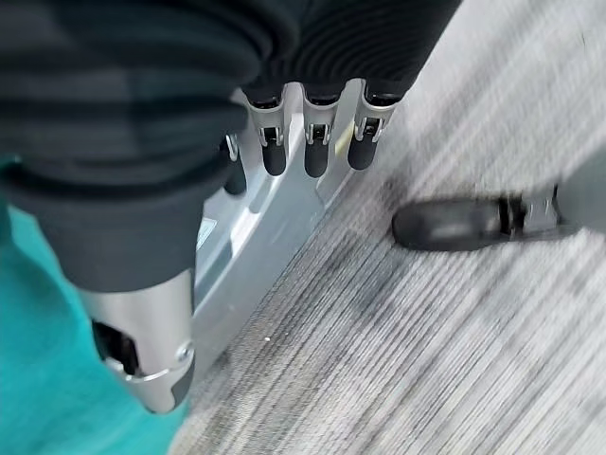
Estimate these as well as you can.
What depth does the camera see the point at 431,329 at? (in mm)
471 millimetres

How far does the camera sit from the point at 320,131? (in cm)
16.0 centimetres

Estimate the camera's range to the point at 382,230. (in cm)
48.7 centimetres

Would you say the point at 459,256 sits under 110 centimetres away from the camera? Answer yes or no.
yes

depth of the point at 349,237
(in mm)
491 millimetres

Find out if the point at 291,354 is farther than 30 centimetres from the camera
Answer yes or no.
yes

